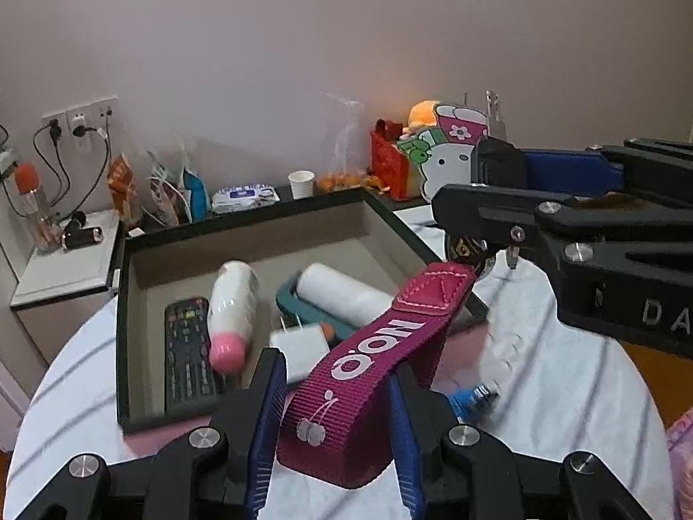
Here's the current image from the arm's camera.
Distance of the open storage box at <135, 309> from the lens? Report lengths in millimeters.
about 353 mm

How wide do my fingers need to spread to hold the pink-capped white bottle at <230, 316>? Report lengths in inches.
about 1.5 in

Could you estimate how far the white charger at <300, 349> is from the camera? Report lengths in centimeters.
about 28.3 cm

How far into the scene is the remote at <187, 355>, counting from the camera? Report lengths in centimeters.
about 31.5 cm

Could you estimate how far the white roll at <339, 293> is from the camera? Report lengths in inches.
about 13.5 in

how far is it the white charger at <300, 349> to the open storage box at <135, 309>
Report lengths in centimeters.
about 17.8 cm

